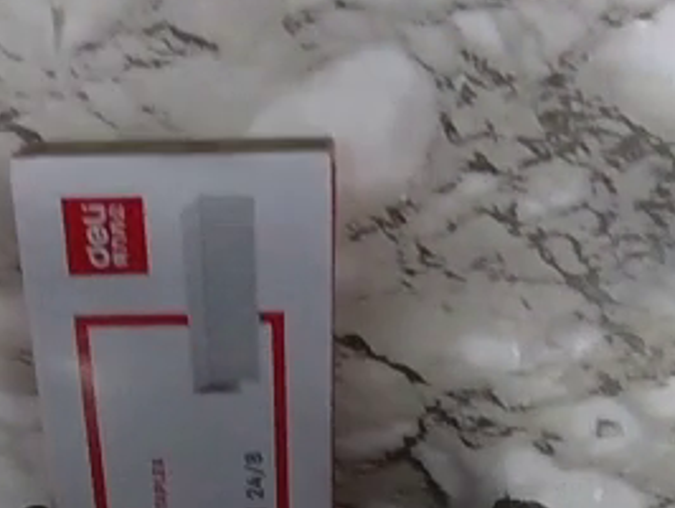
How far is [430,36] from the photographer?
0.13 metres

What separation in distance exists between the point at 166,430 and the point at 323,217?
0.04 metres

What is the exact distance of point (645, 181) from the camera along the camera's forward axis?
137 millimetres

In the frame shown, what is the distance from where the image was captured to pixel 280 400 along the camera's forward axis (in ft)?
0.44

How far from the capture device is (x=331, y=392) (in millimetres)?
135

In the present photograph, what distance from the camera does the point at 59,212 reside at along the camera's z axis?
4.87 inches

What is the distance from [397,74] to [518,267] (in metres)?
0.03

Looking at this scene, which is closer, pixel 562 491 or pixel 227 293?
pixel 227 293

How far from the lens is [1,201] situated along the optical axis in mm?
132

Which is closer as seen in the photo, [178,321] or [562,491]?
[178,321]

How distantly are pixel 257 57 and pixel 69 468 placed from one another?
2.35 inches

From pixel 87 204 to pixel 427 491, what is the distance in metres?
0.07

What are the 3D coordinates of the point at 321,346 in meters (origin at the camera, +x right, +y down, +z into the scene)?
(-0.002, 0.012, 0.132)

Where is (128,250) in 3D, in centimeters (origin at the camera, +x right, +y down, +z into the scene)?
(-2.6, 0.0, 12.6)

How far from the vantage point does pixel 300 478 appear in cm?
13.8

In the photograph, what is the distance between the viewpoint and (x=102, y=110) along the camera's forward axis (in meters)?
0.13

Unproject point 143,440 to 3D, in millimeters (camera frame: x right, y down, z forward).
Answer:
(-26, 25, 133)

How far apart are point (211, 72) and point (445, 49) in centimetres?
3.0

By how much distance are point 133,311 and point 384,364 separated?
0.04 meters

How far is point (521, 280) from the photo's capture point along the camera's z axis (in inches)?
5.51
